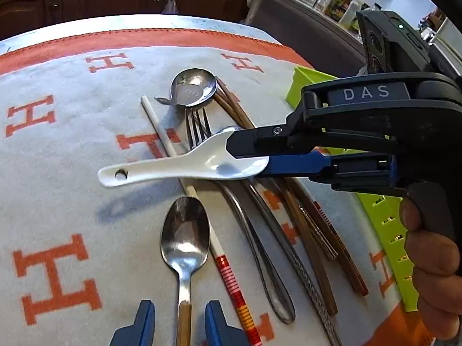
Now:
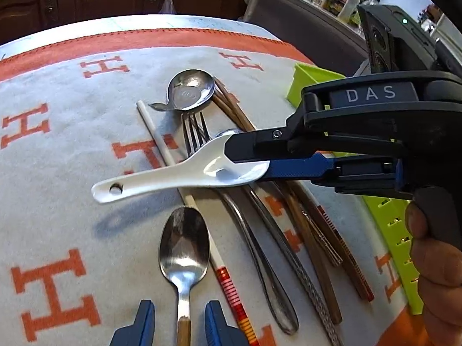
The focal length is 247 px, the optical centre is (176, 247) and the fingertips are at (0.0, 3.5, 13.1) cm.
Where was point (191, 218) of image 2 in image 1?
[193, 207]
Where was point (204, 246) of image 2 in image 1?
[205, 233]
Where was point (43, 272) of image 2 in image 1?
[45, 256]
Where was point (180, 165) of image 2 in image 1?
[183, 157]
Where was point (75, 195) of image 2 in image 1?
[79, 183]
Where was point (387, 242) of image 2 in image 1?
[381, 239]
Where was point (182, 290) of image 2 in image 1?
[183, 276]
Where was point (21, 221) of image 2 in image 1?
[25, 207]
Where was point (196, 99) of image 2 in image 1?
[198, 96]
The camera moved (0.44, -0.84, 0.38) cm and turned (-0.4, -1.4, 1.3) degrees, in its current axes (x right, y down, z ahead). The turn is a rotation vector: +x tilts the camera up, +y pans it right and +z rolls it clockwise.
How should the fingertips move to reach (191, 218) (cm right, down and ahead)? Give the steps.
Match in image 1: (193, 207)
Lens distortion: too large to triangulate
Depth ~ 14.5 cm
Right of the camera = (x - centre x) * depth / focal length = (191 - 176) * 14.5 / 247 = 0.9 cm
Down from the camera = (y - centre y) * depth / focal length = (218 - 247) * 14.5 / 247 = -1.7 cm
Offset = (right, down, depth) - fingertips = (0.9, -1.7, 14.5) - (0.0, 3.5, 13.1) = (0.9, -5.2, 1.4) cm
Is that point where the fingertips would close? no
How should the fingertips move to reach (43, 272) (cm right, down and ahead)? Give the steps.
Match in image 1: (45, 256)
Lens distortion: too large to triangulate
Depth ~ 12.9 cm
Right of the camera ~ -7.8 cm
Down from the camera ~ 1.4 cm
Offset = (right, down, depth) - fingertips = (-7.8, 1.4, 12.9) - (0.0, 3.5, 13.1) = (-7.8, -2.1, -0.2) cm
Is that point where the fingertips would close? no
